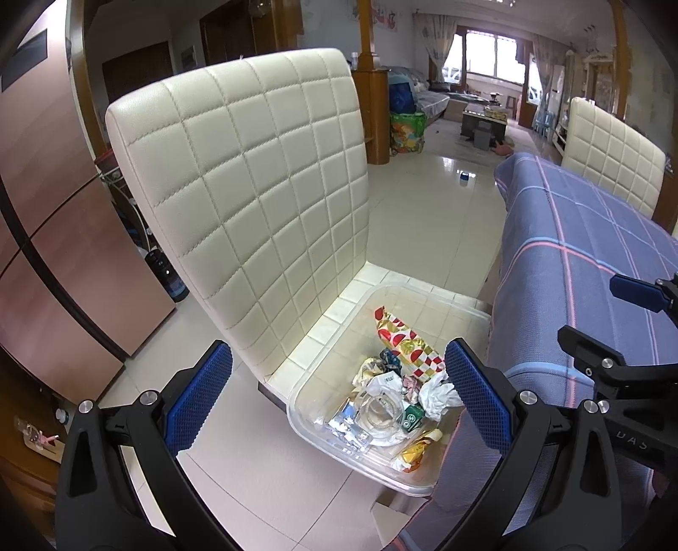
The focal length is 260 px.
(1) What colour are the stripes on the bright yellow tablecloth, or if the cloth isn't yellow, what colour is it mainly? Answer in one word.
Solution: Blue
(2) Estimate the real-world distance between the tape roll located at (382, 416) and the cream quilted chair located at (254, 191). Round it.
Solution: About 15 inches, straight-line.
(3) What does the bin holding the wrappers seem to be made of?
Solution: Clear plastic
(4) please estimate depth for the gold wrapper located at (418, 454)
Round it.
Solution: Close to 12 inches.
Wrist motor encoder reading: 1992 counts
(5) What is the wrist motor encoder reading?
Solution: The wrist motor encoder reads 1992 counts.
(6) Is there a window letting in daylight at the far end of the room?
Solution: Yes, daylight is coming in through a window at the far end of the room.
